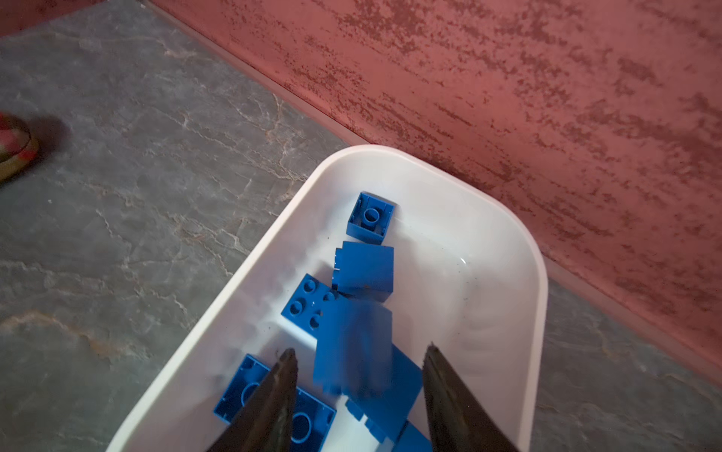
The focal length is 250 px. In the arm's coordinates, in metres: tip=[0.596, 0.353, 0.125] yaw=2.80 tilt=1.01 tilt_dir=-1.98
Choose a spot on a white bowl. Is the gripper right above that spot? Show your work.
White bowl: pixel (468, 234)
Where the gripper would land: (345, 369)
Offset right in the picture ≈ 0.100 m
Offset up in the picture ≈ 0.090 m
Picture right, in the arm's axes = (cos(yaw), sin(yaw)) = (cos(2.80), sin(2.80)) = (-0.942, 0.335)
Picture up, in the arm's axes = (-sin(yaw), cos(yaw)) = (-0.335, -0.942)
Move = offset right · picture right + offset up · picture up = 0.100 · (-0.942, 0.335) + 0.090 · (-0.335, -0.942) = (-0.124, -0.051) m
Target = tip + move = (0.596, 0.353) + (-0.124, -0.051) = (0.472, 0.302) m
Distance to move = √((-0.124)² + (-0.051)²) = 0.134 m
Lined up (within 0.02 m)? 0.134 ≥ 0.02, so no
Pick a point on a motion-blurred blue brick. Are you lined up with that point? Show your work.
Motion-blurred blue brick: pixel (354, 336)
Where the gripper would land: (345, 369)
Offset right in the picture ≈ 0.005 m
Offset up in the picture ≈ 0.016 m
Picture right, in the arm's axes = (cos(yaw), sin(yaw)) = (cos(2.80), sin(2.80)) = (-0.942, 0.335)
Picture up, in the arm's axes = (-sin(yaw), cos(yaw)) = (-0.335, -0.942)
Move = offset right · picture right + offset up · picture up = 0.005 · (-0.942, 0.335) + 0.016 · (-0.335, -0.942) = (-0.010, -0.013) m
Target = tip + move = (0.596, 0.353) + (-0.010, -0.013) = (0.586, 0.340) m
Distance to move = √((-0.010)² + (-0.013)²) = 0.016 m
Lined up (within 0.02 m)? 0.016 < 0.02, so yes
